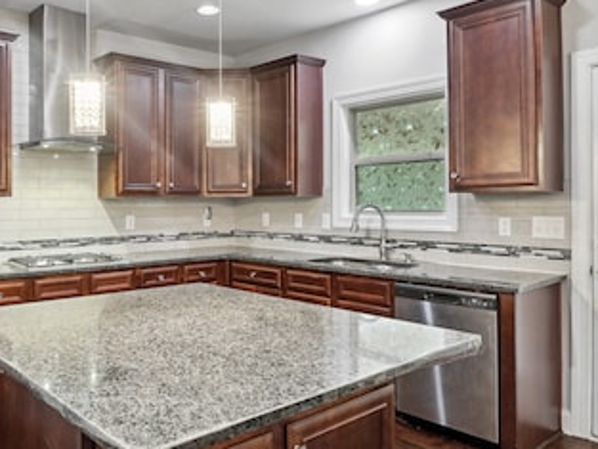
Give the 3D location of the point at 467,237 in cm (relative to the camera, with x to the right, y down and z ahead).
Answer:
(109, 9, 390)

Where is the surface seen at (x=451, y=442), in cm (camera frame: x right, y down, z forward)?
(84, 124, 331)

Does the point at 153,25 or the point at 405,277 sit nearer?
the point at 405,277

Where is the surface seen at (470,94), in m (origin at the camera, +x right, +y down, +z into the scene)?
(0.99, -0.77, 3.49)

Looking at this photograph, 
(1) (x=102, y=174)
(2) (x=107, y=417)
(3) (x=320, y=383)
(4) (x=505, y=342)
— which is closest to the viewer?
(2) (x=107, y=417)

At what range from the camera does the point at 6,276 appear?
10.8ft

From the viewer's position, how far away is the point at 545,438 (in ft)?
10.8

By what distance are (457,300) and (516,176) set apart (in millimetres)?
774

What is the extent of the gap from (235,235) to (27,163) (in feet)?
7.11

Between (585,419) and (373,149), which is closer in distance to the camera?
(585,419)

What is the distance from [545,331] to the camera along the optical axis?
3354 millimetres

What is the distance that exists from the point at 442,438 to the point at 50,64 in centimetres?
358

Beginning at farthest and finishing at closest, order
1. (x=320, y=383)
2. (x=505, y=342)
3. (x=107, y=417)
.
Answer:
(x=505, y=342) > (x=320, y=383) > (x=107, y=417)

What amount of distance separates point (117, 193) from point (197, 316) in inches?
98.8

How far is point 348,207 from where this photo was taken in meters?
4.67

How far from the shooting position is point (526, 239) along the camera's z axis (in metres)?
3.63

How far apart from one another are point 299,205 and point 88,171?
183 cm

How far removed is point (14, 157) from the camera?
3932 mm

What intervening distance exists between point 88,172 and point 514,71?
10.3ft

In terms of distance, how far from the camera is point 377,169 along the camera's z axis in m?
4.56

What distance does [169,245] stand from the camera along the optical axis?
5.04m

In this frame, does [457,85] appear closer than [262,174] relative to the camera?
Yes

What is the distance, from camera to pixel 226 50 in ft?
17.9
